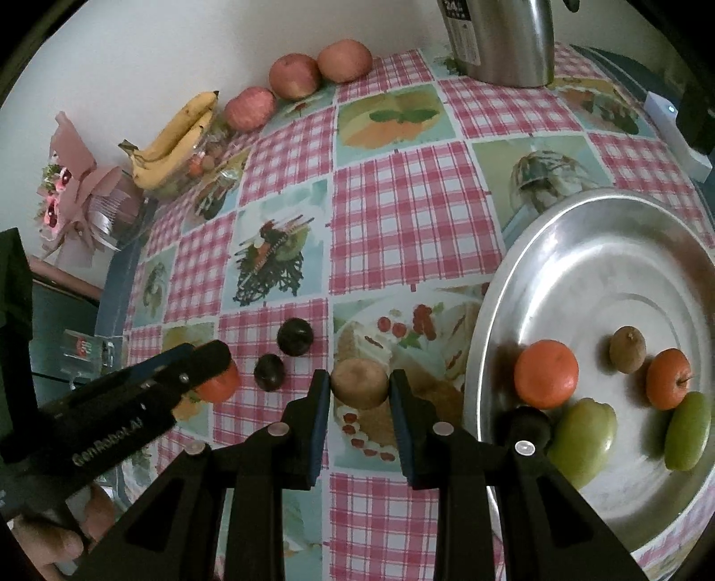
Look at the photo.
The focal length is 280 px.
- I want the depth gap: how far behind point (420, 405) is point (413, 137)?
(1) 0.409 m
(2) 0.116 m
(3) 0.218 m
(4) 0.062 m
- (2)
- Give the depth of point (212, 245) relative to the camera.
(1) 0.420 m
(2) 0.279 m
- (2)
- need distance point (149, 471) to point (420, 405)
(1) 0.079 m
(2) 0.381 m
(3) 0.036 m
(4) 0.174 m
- (2)
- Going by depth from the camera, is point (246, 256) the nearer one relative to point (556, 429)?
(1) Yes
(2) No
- (2)
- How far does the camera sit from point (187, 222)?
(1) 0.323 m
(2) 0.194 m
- (1)
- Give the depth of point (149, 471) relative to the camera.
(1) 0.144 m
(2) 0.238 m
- (2)
